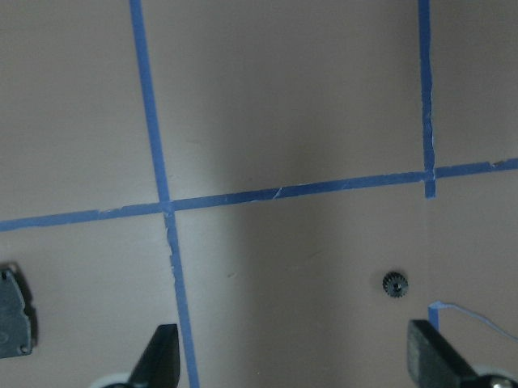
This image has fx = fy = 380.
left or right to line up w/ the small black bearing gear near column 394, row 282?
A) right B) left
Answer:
A
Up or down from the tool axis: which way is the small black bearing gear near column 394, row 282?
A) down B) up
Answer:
A
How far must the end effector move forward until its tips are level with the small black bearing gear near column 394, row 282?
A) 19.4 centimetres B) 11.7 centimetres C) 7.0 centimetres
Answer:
A
